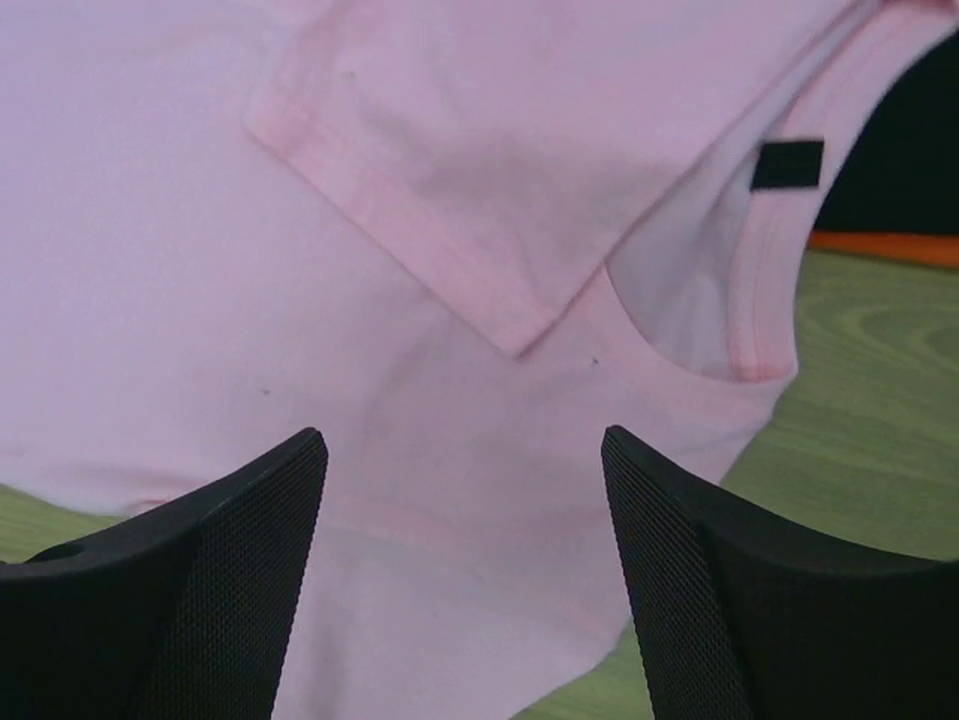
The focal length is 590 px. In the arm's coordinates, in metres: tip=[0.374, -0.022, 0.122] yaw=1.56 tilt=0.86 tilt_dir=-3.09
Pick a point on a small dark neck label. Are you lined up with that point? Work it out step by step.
Small dark neck label: pixel (790, 164)
Spot straight below the gripper: (490, 406)
Offset right in the picture ≈ 0.108 m
Offset up in the picture ≈ 0.086 m
Picture right, in the arm's axes = (cos(yaw), sin(yaw)) = (cos(1.56), sin(1.56)) = (0.011, 1.000)
Picture up, in the arm's axes = (-sin(yaw), cos(yaw)) = (-1.000, 0.011)
Move = offset right × picture right + offset up × picture up = 0.108 × (0.011, 1.000) + 0.086 × (-1.000, 0.011) = (-0.085, 0.109) m
New position = tip + move = (0.374, -0.022) + (-0.085, 0.109) = (0.289, 0.087) m
Distance to move = √((-0.085)² + 0.109²) = 0.138 m
Lined up (within 0.02 m)? 0.138 ≥ 0.02, so no
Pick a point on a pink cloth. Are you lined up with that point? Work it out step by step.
Pink cloth: pixel (201, 306)
Spot straight below the gripper: (490, 406)
Offset right in the picture ≈ -0.127 m
Offset up in the picture ≈ 0.045 m
Picture right, in the arm's axes = (cos(yaw), sin(yaw)) = (cos(1.56), sin(1.56)) = (0.011, 1.000)
Picture up, in the arm's axes = (-sin(yaw), cos(yaw)) = (-1.000, 0.011)
Move = offset right × picture right + offset up × picture up = -0.127 × (0.011, 1.000) + 0.045 × (-1.000, 0.011) = (-0.046, -0.127) m
New position = tip + move = (0.374, -0.022) + (-0.046, -0.127) = (0.328, -0.149) m
Distance to move = √((-0.046)² + (-0.127)²) = 0.135 m
Lined up (within 0.02 m)? 0.135 ≥ 0.02, so no
